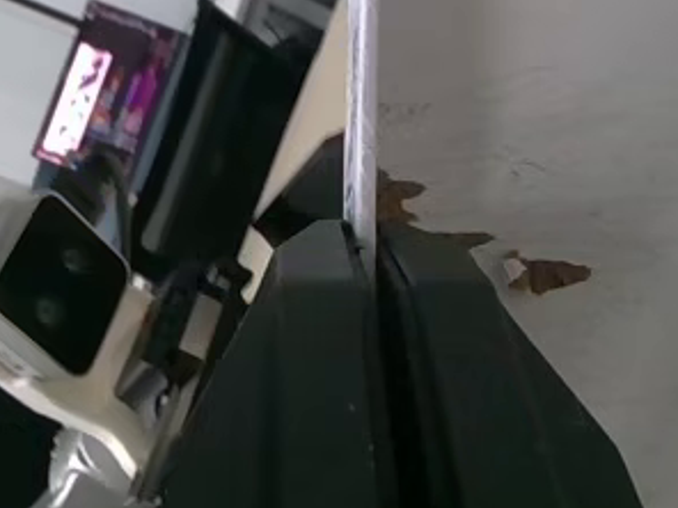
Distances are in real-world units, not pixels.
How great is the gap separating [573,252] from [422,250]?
54mm

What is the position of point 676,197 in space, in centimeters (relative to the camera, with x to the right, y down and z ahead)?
(5.0, -0.9, 13.7)

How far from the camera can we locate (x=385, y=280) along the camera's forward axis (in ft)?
0.273

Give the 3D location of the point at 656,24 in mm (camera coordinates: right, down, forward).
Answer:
(51, -37, 147)

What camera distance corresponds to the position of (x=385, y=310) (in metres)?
0.081

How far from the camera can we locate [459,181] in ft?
0.431

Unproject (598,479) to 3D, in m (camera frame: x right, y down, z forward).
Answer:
(0.018, 0.016, 0.067)

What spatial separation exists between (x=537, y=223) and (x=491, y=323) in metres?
0.060

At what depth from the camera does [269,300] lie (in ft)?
0.253

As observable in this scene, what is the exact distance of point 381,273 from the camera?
8.5cm

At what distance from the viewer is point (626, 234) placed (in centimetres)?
13.4

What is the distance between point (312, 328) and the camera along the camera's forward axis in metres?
0.072

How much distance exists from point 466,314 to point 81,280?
0.618ft

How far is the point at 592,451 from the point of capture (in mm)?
68

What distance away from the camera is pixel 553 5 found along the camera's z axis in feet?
0.470
